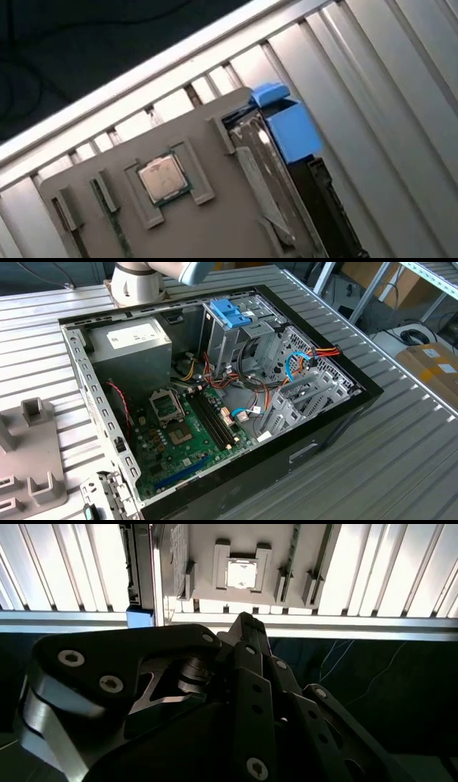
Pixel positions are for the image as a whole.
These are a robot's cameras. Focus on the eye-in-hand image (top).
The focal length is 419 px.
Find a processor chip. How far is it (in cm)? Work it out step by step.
Position in the image: (159, 179)
Edge pixels: (153, 159), (172, 197)
Apparent size = √((172 - 153)² + (197 - 159)²) = 42 px
Real size ≈ 3.5 cm
Distance from the camera = focal length × real size / apparent size = 419 × 3.5 / 42 = 34.9 cm
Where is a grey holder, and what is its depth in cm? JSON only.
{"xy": [205, 234], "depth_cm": 35.9}
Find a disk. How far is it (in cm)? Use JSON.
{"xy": [327, 220], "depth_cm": 21.4}
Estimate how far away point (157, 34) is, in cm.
125.5
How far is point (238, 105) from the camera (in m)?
0.359
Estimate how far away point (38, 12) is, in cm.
126.6
